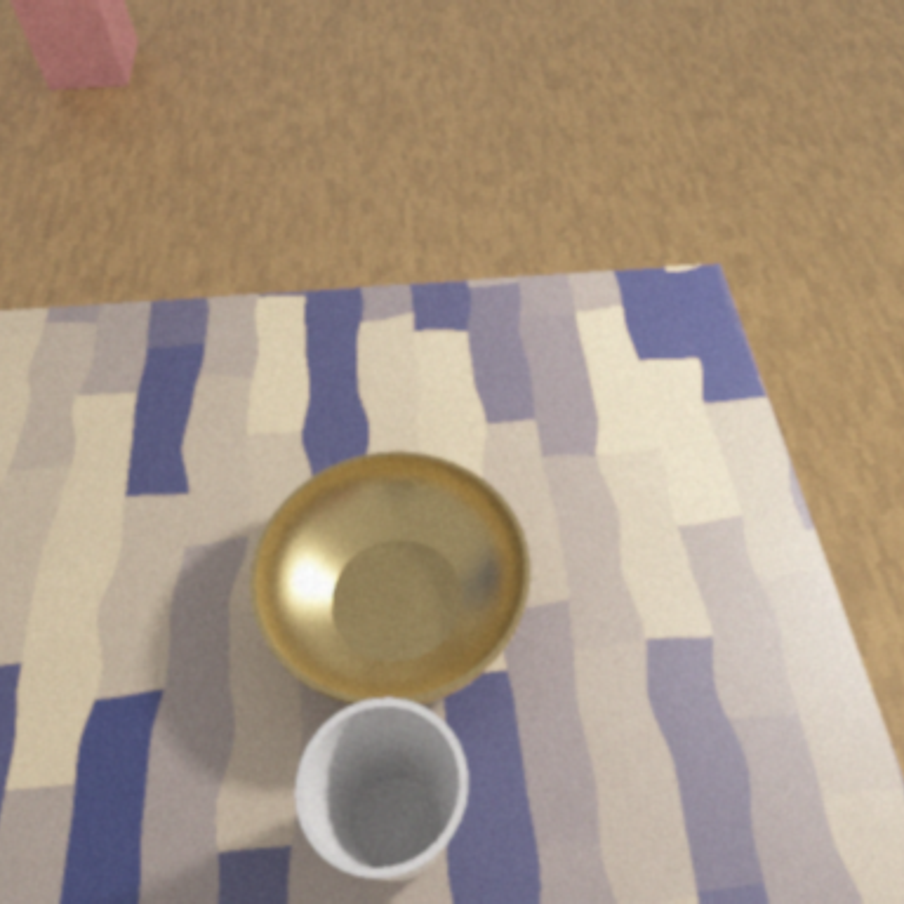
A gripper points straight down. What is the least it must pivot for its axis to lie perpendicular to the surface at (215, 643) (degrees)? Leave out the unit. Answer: 0
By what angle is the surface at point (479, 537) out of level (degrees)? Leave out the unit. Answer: 40
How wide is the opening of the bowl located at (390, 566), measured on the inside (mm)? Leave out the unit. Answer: 133
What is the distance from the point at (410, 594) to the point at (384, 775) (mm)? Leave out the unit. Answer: 95
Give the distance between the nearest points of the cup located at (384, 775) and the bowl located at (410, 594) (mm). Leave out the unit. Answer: 15
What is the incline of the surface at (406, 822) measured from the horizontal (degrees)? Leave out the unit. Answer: 0
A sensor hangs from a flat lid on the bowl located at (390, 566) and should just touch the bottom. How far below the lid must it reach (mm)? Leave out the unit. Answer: 37
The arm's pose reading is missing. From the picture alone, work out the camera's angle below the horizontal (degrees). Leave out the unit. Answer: 56
